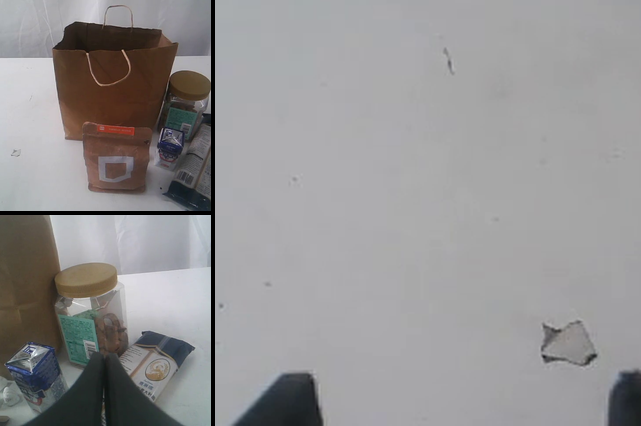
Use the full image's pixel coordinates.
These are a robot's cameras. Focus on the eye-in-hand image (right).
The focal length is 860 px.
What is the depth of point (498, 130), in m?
0.428
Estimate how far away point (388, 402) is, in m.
0.293
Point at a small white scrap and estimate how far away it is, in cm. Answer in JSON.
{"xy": [566, 344], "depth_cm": 31.8}
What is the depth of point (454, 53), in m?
0.488
